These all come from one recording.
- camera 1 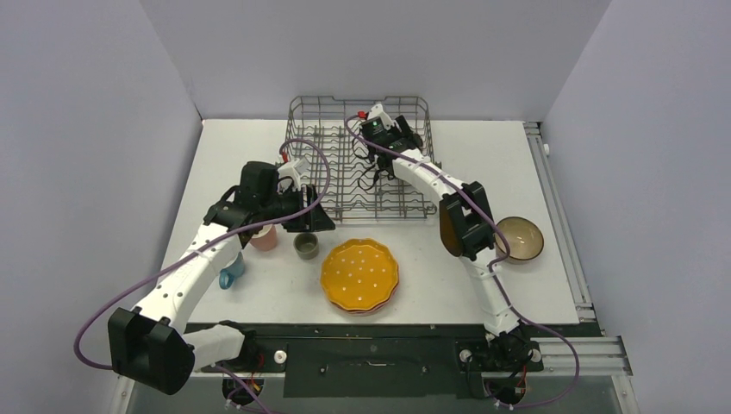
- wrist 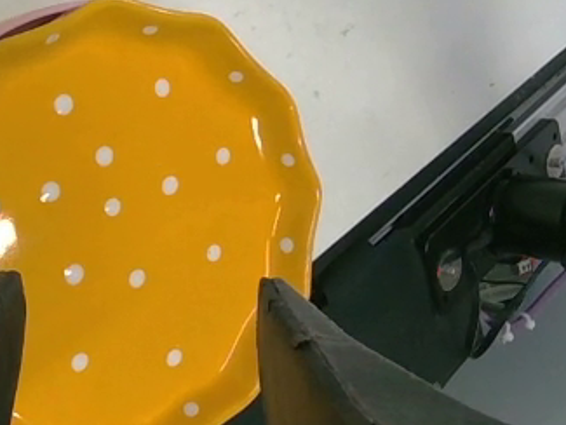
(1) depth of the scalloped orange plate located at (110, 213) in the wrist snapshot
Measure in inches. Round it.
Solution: 12 in.
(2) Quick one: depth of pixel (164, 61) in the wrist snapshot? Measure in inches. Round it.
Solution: 12 in.
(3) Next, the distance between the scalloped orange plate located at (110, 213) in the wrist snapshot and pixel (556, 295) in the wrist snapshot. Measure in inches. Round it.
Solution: 21 in.
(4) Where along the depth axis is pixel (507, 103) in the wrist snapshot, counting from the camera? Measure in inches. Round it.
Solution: 24 in.
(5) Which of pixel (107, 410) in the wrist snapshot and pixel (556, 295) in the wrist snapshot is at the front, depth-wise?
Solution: Pixel (107, 410) in the wrist snapshot.
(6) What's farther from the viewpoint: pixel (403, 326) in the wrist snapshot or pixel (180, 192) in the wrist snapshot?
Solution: Pixel (403, 326) in the wrist snapshot.
